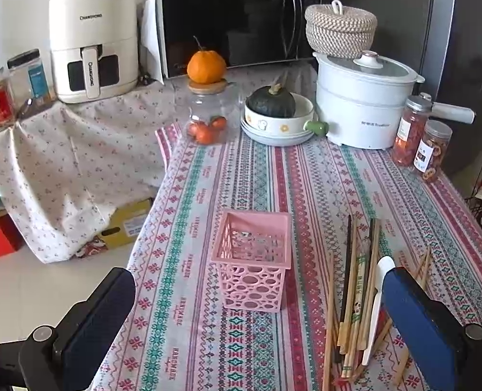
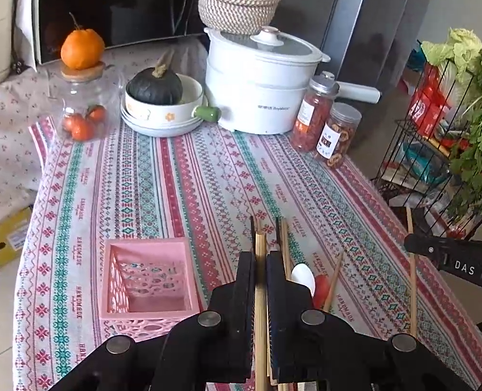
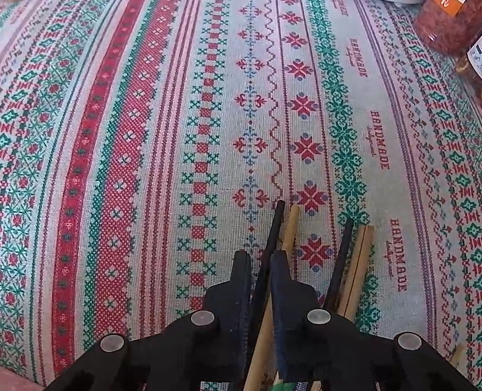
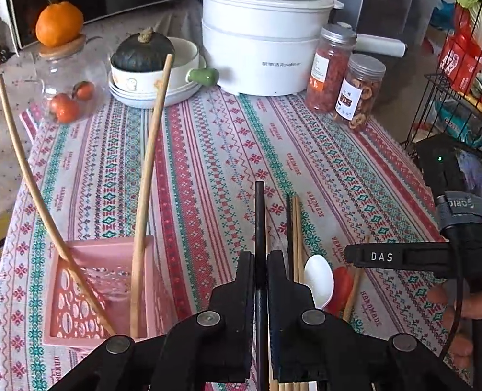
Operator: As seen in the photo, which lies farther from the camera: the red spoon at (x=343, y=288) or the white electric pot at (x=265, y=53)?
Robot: The more distant is the white electric pot.
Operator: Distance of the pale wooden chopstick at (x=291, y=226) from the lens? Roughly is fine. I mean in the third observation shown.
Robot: Roughly 143 mm.
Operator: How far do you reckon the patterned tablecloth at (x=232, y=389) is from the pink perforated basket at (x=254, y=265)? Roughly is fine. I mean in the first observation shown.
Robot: That's roughly 140 mm.
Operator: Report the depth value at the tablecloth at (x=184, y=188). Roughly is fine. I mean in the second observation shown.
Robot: Its depth is about 450 mm.
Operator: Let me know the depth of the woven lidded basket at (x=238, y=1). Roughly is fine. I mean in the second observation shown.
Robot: Estimated at 454 mm.
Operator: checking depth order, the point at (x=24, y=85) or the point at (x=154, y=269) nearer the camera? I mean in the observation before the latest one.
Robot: The point at (x=154, y=269).
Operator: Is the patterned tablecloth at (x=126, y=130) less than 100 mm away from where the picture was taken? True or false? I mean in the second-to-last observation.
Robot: False.
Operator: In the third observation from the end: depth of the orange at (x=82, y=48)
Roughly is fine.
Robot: Around 394 mm.
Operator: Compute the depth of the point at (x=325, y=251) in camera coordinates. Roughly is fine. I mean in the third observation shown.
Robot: About 140 mm from the camera.
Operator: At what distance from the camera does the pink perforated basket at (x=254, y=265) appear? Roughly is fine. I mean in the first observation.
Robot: I'd estimate 273 mm.
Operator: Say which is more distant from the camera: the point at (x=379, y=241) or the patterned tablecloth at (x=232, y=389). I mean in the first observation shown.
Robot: That's the point at (x=379, y=241).
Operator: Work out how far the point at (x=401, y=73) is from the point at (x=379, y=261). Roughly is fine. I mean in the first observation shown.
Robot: It's about 418 mm.
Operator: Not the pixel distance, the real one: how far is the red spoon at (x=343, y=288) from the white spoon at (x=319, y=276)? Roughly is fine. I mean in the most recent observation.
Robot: Estimated: 31 mm.
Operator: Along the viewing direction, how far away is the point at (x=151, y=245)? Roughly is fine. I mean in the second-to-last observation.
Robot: The depth is 134 mm.
